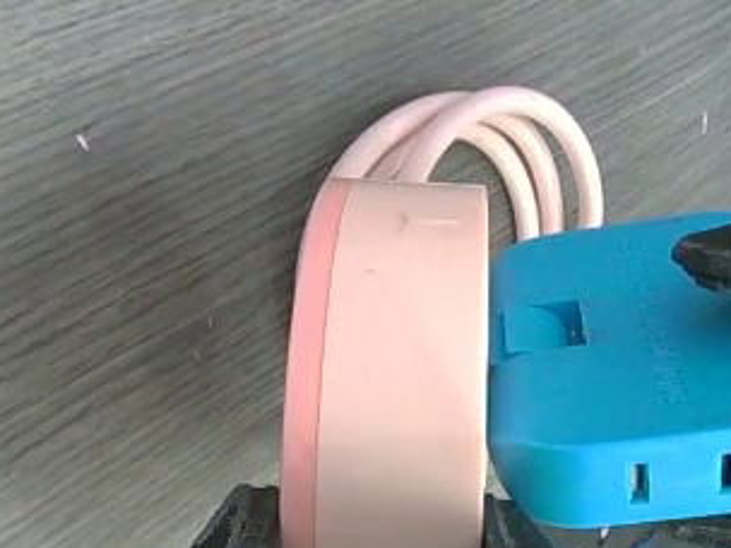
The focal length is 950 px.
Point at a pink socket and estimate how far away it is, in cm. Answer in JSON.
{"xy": [388, 457], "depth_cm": 12.6}
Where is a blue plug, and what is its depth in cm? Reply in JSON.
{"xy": [676, 385], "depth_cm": 13.6}
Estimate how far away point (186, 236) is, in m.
0.207
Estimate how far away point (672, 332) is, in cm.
14.4
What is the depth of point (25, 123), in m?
0.177
